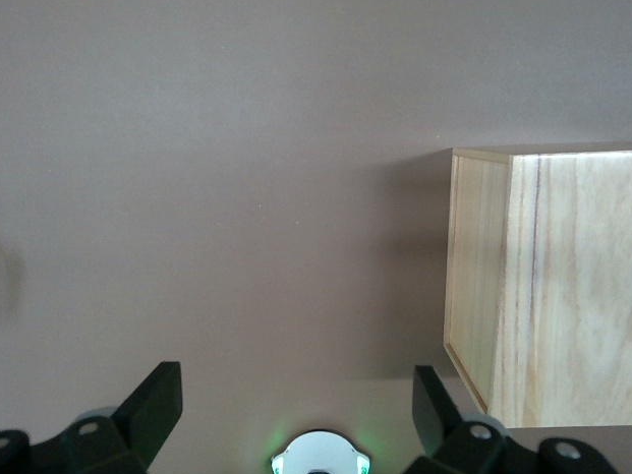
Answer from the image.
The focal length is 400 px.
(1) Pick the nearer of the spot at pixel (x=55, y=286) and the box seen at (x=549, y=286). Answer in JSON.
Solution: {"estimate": "box seen at (x=549, y=286)"}
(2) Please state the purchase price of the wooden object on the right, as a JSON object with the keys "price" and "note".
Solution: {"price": null, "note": "The price cannot be determined from the photo."}
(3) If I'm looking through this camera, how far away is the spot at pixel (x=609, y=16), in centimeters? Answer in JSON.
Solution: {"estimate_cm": 56.5}
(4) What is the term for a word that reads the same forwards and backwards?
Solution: Such a word is called a palindrome.
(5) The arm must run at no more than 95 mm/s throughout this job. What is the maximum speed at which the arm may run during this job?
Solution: The arm may run at no more than 95 mm/s.
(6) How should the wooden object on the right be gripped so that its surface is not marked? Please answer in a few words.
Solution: Gently, with even pressure on opposite sides
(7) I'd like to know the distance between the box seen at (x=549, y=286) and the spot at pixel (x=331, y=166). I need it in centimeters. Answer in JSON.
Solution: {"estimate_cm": 34.8}
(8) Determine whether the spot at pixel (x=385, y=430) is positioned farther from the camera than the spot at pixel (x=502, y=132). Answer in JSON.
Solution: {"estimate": true}
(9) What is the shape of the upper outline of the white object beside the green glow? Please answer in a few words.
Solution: Rounded, like a dome
